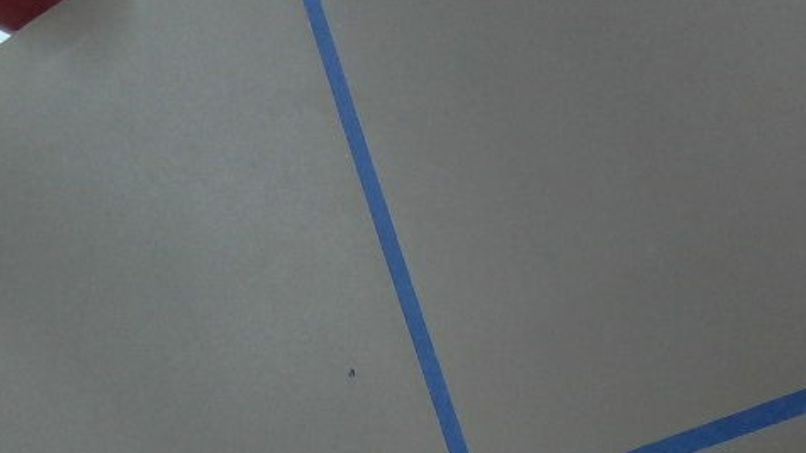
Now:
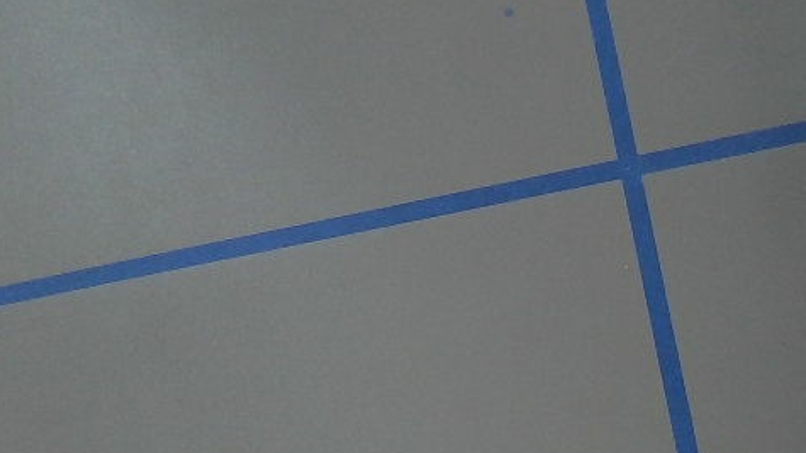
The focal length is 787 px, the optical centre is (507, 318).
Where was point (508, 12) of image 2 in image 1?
[350, 375]
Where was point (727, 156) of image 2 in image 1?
out of view
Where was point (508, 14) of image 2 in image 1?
[350, 376]
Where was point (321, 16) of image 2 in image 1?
[200, 401]
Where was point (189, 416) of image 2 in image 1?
out of view
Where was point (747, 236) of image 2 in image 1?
out of view
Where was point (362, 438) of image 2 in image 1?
out of view
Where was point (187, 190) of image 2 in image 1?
out of view
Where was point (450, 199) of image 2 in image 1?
out of view
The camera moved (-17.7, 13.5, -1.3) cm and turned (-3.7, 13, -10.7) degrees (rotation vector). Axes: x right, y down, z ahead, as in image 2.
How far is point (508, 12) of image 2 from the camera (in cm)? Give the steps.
Same point in image 1: (350, 375)
Lens distortion: small
With the camera's turn undone = (350, 375) rotated by (3.7, -13, 10.7) degrees = (150, 277)
Shift in x = 150 − 508 = -358 px
Pixels from centre = 150 − 507 = -357 px
Depth = (focal length × move right − pixels from centre × move ahead) / shift = (787 × (-17.7) − (-357) × (-1.3)) / (-358) = (-13929.9 − 464.1) / (-358) = -14394 / (-358) = 40.2 cm
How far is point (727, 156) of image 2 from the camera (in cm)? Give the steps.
Same point in image 1: out of view, so can't triangulate
Estimated depth ≈ 38.5 cm
